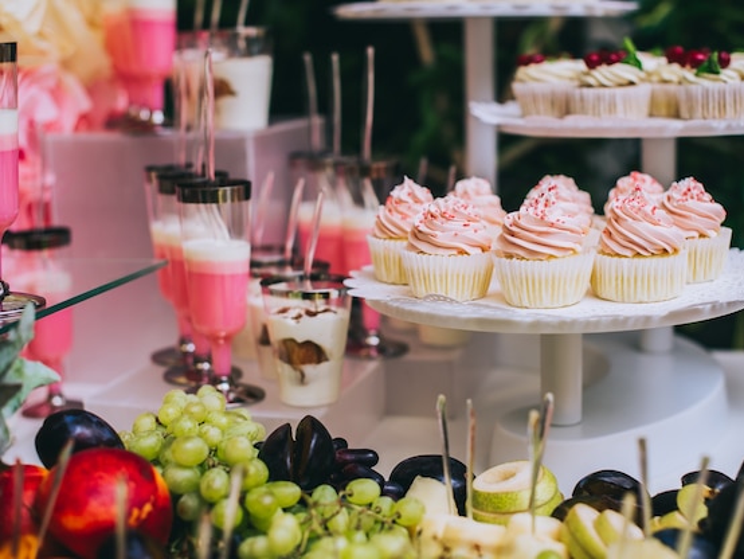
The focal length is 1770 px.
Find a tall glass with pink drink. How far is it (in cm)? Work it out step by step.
Location: (218, 272)
Endpoints: (210, 178), (231, 403)
Span in pixels = √((231 − 210)² + (403 − 178)²) = 226 px
True span ≈ 16.5 cm
Depth = focal length × true span / span in pixels = 1770 × 16.5 / 226 = 129.2 cm
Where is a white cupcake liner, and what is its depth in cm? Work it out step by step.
Location: (544, 280)
Endpoints: (500, 282), (591, 274)
Span in pixels = √((591 − 500)² + (282 − 274)²) = 91 px
True span ≈ 6.1 cm
Depth = focal length × true span / span in pixels = 1770 × 6.1 / 91 = 118.6 cm
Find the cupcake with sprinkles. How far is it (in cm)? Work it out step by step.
Location: (544, 254)
Endpoints: (536, 307), (551, 192)
Span in pixels = √((551 − 536)² + (307 − 192)²) = 116 px
True span ≈ 7.7 cm
Depth = focal length × true span / span in pixels = 1770 × 7.7 / 116 = 117.5 cm
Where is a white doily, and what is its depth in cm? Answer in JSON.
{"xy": [583, 313], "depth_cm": 116.9}
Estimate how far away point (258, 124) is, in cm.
155.2
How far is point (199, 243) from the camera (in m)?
1.29
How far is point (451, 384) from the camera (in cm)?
143.6
